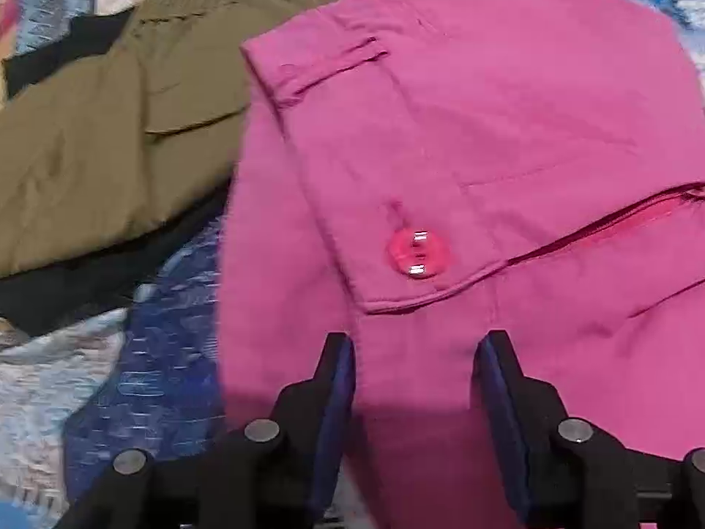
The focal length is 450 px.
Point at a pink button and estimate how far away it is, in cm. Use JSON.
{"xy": [416, 252], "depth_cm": 12.0}
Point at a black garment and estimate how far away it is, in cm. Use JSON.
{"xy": [38, 302], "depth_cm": 17.8}
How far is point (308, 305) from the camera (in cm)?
11.7
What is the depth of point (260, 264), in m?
0.13
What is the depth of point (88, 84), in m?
0.23
